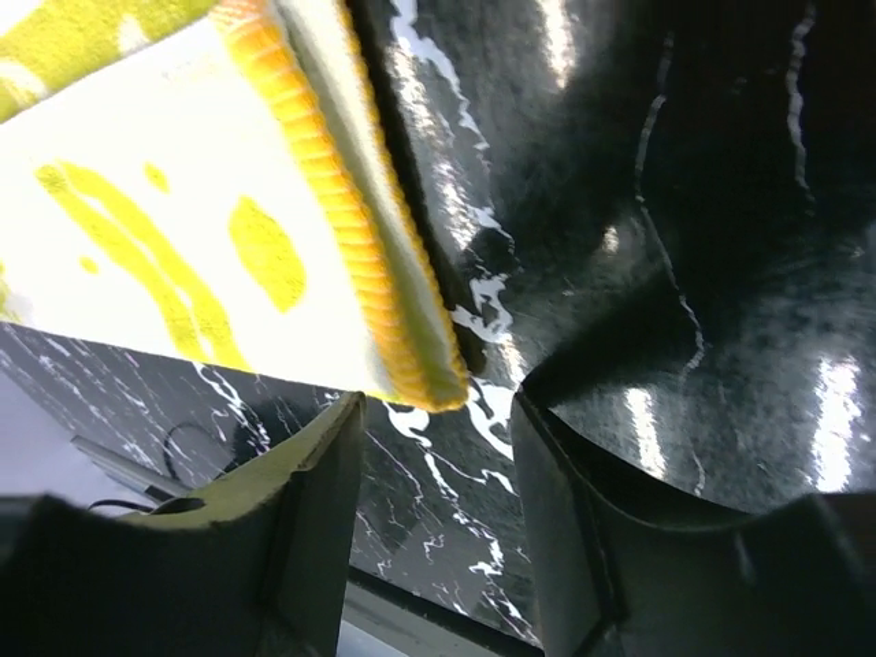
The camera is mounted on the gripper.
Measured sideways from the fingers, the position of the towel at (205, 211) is 3 inches left.
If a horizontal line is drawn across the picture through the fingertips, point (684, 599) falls below it.
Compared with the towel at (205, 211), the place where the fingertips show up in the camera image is lower.
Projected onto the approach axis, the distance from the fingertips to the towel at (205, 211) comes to 2 inches.
